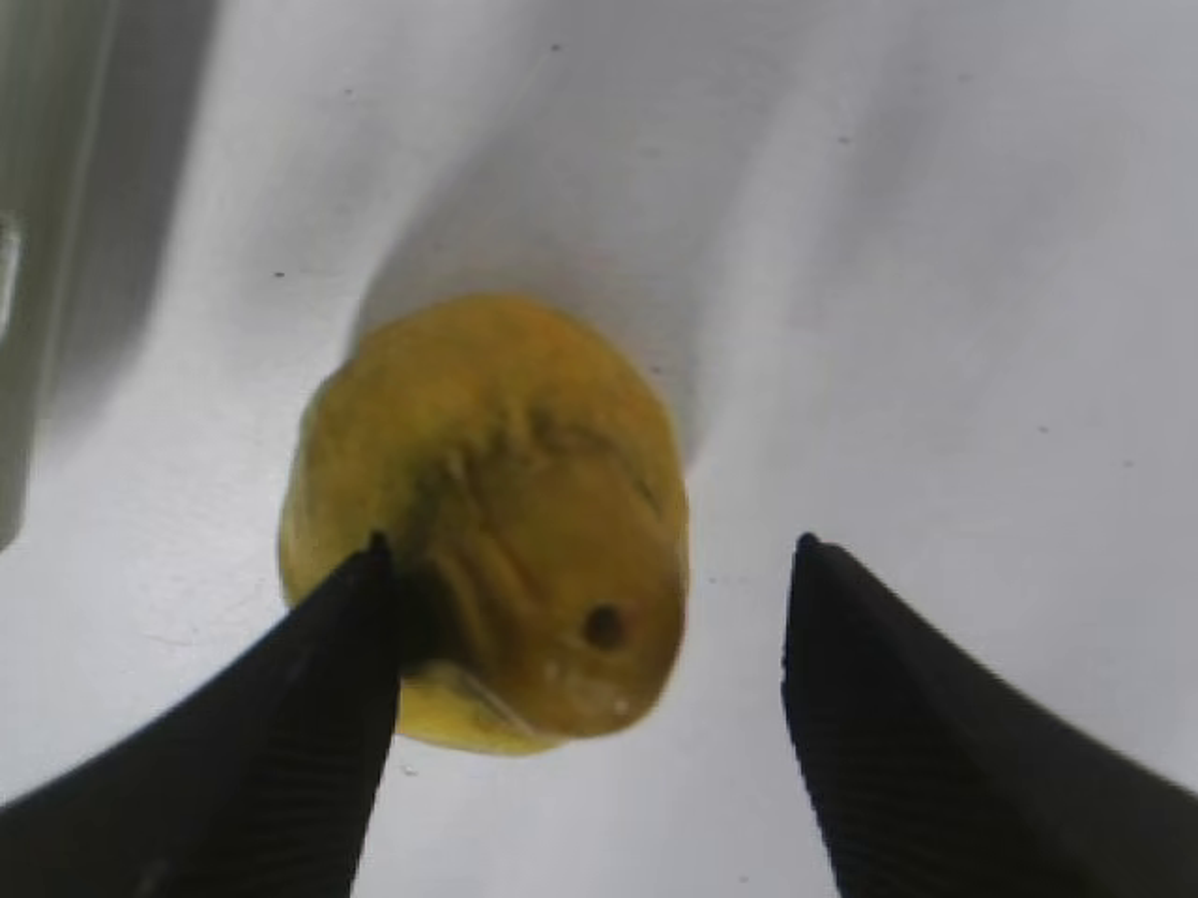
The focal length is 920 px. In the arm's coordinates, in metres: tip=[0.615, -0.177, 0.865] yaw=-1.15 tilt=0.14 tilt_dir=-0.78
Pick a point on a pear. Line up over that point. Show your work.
Pear: pixel (491, 526)
Spot straight below the gripper: (594, 607)
Gap right in the picture ≈ -0.013 m
Gap up in the picture ≈ 0.013 m
Picture right, in the arm's axes = (cos(yaw), sin(yaw)) = (cos(-1.15), sin(-1.15)) = (0.408, -0.913)
Picture up, in the arm's axes = (-sin(yaw), cos(yaw)) = (0.913, 0.408)
Move = gap right * picture right + gap up * picture up = -0.013 * (0.408, -0.913) + 0.013 * (0.913, 0.408) = (0.007, 0.017) m
Target = tip + move = (0.615, -0.177) + (0.007, 0.017) = (0.622, -0.160) m
Distance to move = sqrt(0.007^2 + 0.017^2) = 0.018 m
Lined up before the move (within 0.02 m)? 0.018 < 0.02, so yes
